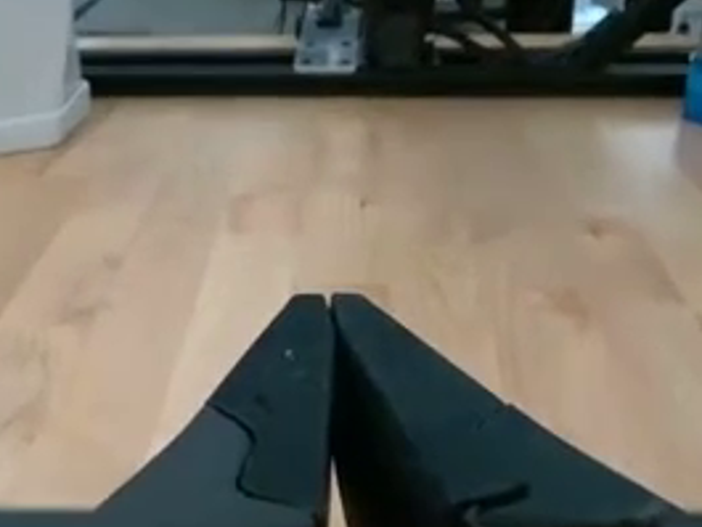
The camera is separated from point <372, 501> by 8.4 centimetres.
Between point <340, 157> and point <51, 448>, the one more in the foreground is point <51, 448>.
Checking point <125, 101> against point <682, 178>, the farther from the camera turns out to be point <125, 101>.
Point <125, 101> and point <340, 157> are 20.5 centimetres apart.
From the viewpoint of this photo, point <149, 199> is 51.5 centimetres away.
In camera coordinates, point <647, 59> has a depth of 69.6 centimetres.
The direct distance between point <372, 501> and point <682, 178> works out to 50.9 centimetres.
